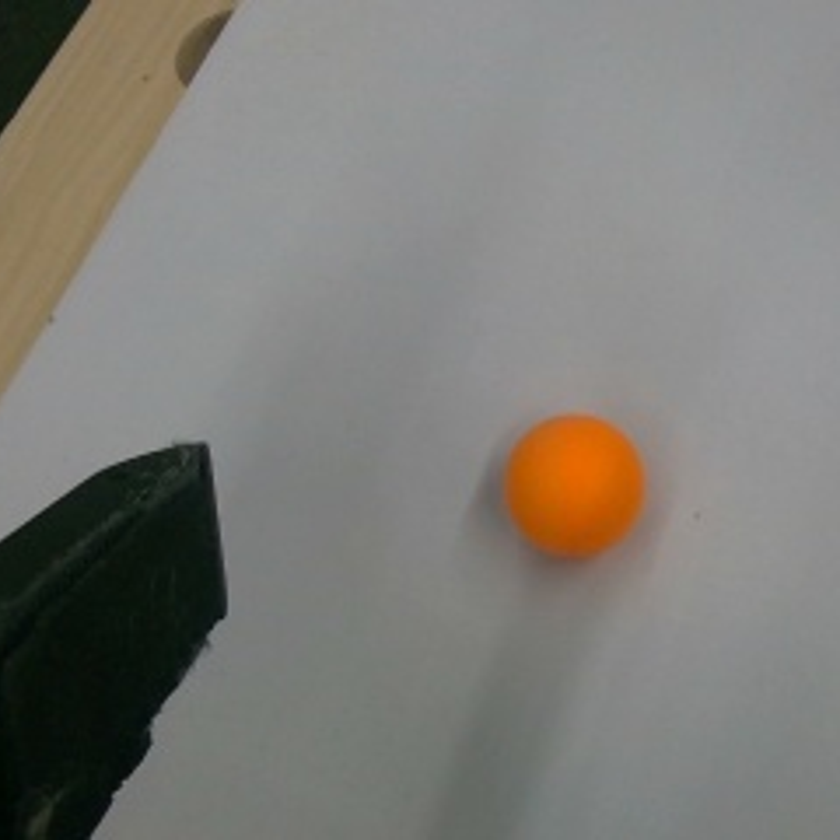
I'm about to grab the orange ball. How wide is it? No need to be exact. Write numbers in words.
four centimetres

